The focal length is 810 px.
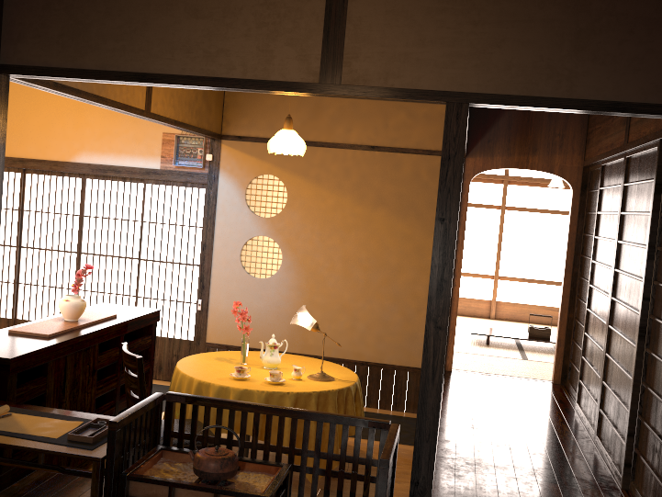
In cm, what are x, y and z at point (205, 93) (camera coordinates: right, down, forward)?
(-114, -140, 734)

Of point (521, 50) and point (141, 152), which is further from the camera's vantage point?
point (141, 152)

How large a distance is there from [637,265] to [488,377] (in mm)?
2887

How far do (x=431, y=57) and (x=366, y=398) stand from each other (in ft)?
15.3

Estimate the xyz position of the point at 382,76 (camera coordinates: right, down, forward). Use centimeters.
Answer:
(24, -80, 379)

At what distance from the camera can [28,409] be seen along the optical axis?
4048 millimetres

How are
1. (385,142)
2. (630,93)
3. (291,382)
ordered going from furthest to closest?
(385,142)
(291,382)
(630,93)

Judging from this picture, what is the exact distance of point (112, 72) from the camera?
13.1 ft

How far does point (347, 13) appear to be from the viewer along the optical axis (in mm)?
3803

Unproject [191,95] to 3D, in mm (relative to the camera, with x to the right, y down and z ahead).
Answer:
(-1201, -1319, 6975)

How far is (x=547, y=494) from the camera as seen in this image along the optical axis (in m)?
4.50

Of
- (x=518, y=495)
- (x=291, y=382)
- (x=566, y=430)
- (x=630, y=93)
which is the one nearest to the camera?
(x=630, y=93)

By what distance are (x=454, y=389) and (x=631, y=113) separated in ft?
12.4

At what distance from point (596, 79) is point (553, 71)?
19cm

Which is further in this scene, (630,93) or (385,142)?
(385,142)

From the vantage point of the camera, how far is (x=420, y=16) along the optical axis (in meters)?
3.75

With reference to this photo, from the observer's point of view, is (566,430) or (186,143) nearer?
(566,430)

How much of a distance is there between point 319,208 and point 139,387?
349 cm

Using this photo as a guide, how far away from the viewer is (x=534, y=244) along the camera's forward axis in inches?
620

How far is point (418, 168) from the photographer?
301 inches

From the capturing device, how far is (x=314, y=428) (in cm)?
529

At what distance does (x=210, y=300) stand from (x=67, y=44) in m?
4.28

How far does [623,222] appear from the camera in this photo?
547 cm
